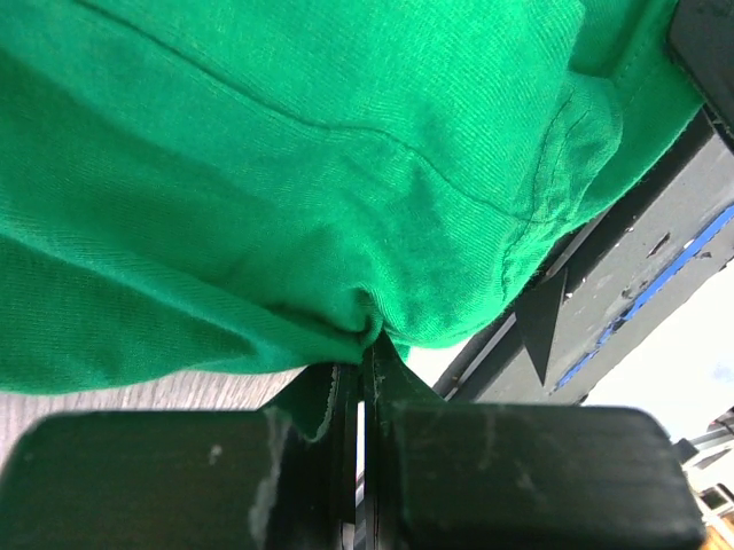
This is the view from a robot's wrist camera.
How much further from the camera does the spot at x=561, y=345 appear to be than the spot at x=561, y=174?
Roughly 11.6 centimetres
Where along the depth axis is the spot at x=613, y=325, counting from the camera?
Roughly 24.2 centimetres
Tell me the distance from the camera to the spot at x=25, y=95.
Roughly 7.2 centimetres
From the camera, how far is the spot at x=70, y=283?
Roughly 9.1 centimetres
